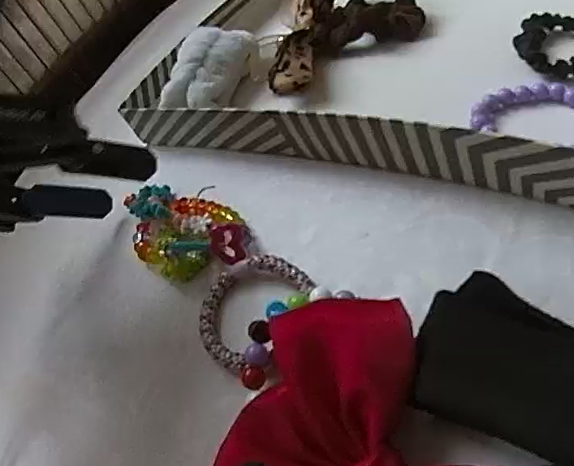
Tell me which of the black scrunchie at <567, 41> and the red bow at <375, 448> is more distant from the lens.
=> the black scrunchie
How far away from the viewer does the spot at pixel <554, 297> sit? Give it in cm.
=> 16.5 centimeters
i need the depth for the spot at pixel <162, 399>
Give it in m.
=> 0.213 meters
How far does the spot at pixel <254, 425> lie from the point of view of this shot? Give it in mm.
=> 144 millimeters
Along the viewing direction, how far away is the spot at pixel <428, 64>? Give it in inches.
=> 11.0 inches
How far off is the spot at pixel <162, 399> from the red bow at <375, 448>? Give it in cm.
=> 11.6 centimeters
